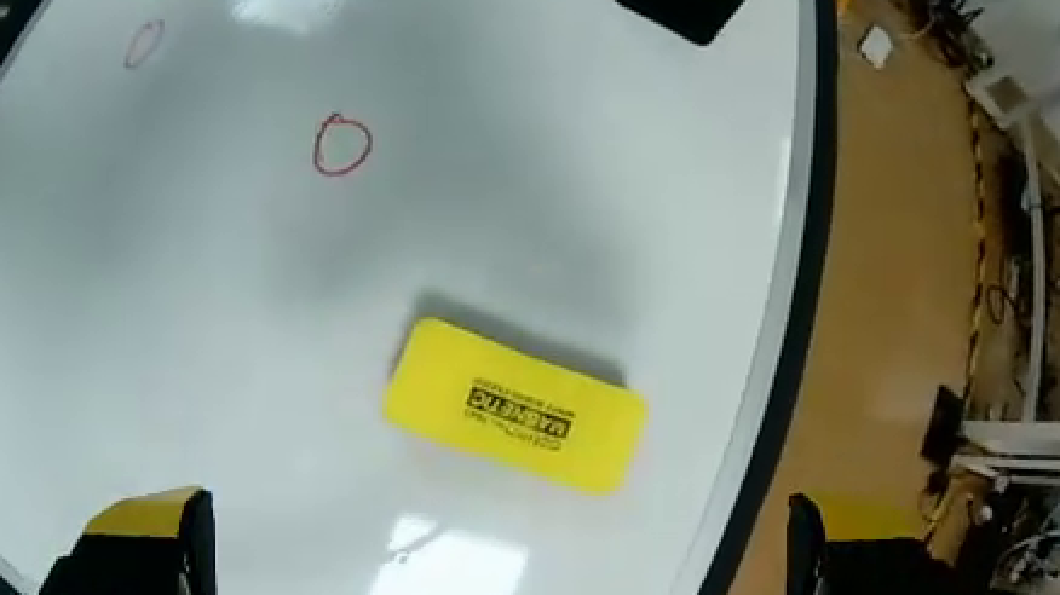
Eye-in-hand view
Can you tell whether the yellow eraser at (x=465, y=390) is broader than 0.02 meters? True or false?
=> true
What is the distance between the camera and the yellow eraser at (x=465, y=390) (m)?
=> 0.209
